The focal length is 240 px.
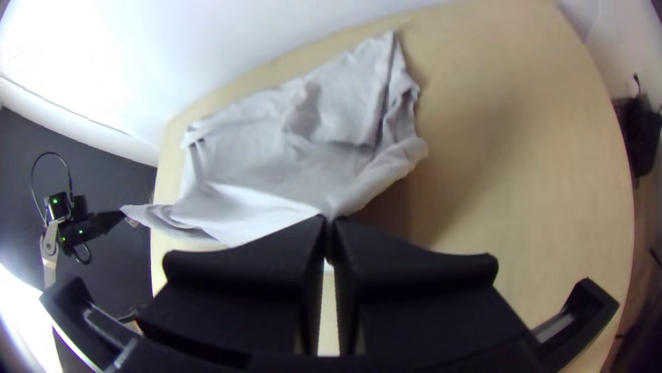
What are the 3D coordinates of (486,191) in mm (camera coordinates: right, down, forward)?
(181, 39, 230)

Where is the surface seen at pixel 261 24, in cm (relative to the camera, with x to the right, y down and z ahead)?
(-14.2, -27.8, 42.5)

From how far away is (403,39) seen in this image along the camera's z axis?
1.120ft

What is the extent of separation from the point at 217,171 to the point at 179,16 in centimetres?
35.6

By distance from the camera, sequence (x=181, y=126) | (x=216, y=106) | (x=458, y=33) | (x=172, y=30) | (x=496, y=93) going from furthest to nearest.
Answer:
(x=181, y=126)
(x=216, y=106)
(x=172, y=30)
(x=458, y=33)
(x=496, y=93)

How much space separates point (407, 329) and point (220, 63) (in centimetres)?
63.7

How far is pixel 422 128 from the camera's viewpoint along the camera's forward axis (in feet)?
0.952

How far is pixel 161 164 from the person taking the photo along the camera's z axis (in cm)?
70.7

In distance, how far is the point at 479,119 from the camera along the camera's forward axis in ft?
0.834

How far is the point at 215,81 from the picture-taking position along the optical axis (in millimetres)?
591

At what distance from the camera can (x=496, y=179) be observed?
226mm

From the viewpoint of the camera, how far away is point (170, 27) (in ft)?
1.248

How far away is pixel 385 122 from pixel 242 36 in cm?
38.0

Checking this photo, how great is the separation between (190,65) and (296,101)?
0.376 m

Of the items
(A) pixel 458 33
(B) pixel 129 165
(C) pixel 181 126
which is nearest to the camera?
(A) pixel 458 33

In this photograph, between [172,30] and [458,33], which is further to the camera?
[172,30]

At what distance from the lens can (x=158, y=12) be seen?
331 millimetres

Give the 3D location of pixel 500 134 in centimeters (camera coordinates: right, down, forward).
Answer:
(21.0, -2.9, 23.5)

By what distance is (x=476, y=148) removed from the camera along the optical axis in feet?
0.814

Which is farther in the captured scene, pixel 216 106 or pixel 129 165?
pixel 129 165

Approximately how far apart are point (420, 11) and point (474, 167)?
0.941 feet

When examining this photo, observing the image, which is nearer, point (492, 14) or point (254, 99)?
point (492, 14)

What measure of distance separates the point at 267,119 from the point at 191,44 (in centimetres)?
28.9
